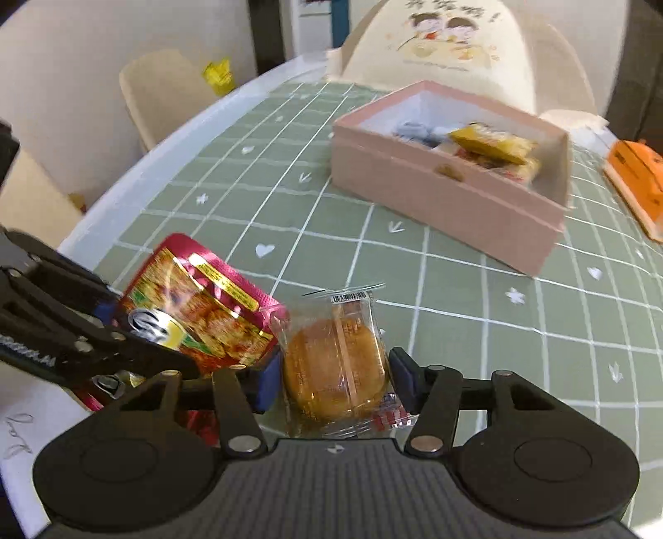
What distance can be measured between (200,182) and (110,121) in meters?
1.792

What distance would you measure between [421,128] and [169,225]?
0.283 m

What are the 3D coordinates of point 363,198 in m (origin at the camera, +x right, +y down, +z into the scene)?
(0.025, -0.073, 0.270)

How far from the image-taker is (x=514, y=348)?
0.572ft

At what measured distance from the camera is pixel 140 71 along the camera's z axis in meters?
0.772

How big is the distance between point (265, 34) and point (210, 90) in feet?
8.168

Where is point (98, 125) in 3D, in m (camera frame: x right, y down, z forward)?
(-1.390, -0.907, 1.238)

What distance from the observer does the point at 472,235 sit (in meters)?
0.221

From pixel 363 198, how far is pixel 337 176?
0.032m

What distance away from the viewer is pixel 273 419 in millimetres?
155

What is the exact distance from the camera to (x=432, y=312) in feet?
0.641

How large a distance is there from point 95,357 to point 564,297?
292mm

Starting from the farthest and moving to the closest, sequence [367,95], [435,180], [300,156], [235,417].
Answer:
[367,95], [300,156], [435,180], [235,417]

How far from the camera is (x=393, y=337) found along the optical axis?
0.610 ft

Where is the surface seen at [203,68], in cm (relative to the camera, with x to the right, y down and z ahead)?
(-108.8, -173.4, 193.2)

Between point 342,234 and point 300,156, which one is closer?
point 342,234

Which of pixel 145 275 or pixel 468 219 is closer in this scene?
pixel 145 275

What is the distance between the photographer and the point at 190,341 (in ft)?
0.468

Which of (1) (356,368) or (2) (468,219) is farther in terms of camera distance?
(2) (468,219)

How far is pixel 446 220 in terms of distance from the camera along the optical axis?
0.229 meters

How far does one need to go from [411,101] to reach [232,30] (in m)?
2.954

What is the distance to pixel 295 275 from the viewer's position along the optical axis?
0.219m

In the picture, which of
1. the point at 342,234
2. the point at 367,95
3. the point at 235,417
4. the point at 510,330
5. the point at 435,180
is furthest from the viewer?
the point at 367,95
